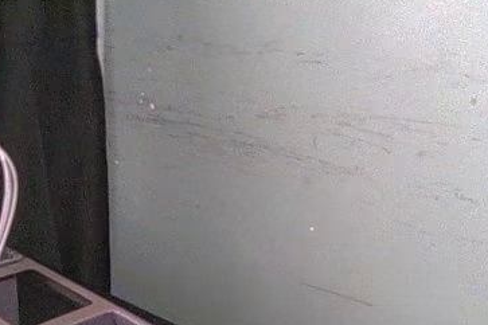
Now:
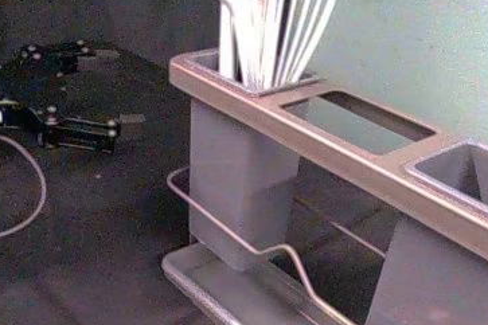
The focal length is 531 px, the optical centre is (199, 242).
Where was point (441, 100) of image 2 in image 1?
[239, 246]
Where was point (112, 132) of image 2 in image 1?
out of view
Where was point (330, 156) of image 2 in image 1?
out of view
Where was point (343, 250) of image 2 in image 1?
out of view
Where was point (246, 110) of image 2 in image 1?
out of view
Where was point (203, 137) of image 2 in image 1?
out of view
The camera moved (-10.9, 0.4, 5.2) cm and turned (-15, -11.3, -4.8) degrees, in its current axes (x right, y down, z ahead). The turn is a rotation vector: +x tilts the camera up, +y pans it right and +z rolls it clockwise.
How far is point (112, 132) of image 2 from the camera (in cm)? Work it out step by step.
Match in image 1: out of view, so can't triangulate
Depth: about 38.3 cm
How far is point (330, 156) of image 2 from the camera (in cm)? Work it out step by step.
Match in image 1: out of view, so can't triangulate
Depth: about 23.2 cm
